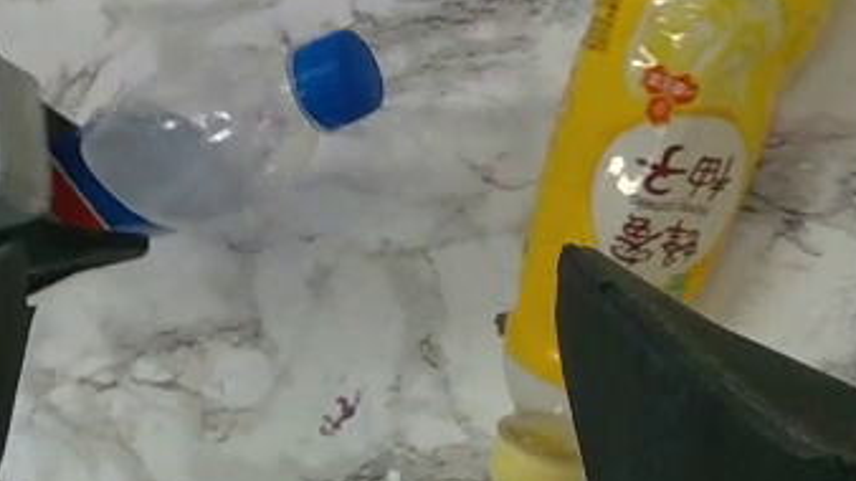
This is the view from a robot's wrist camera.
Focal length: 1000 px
<question>narrower than 60 millimeters, the blue cap seen at (338, 87)? Format: JSON</question>
<answer>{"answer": true}</answer>
